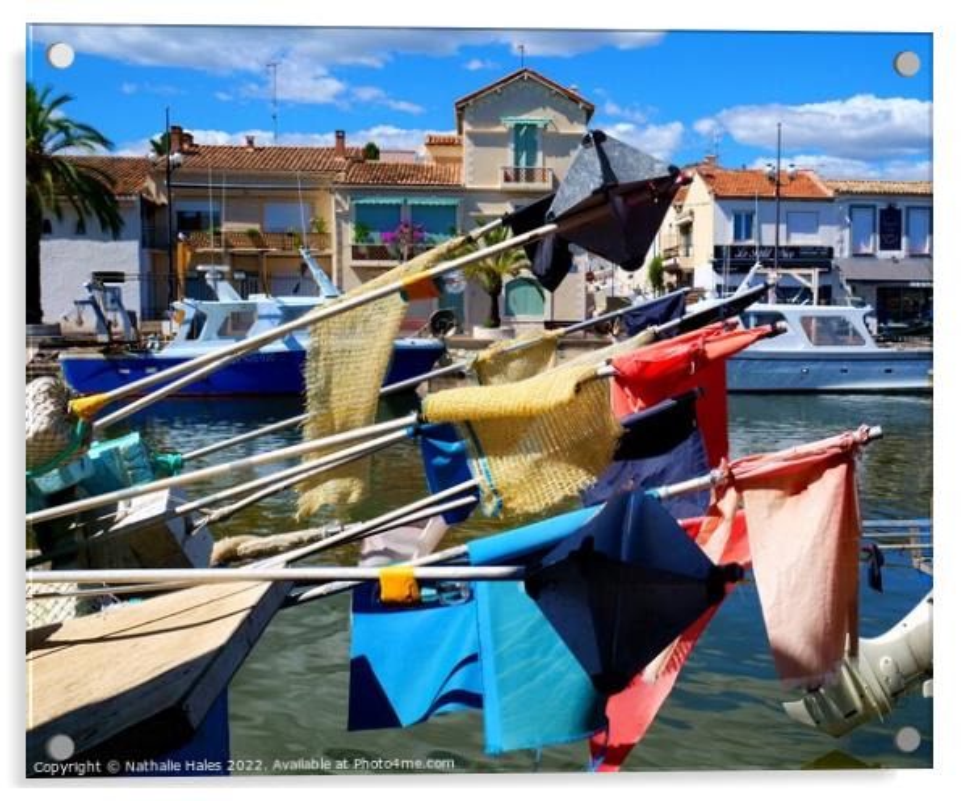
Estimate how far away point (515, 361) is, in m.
5.676
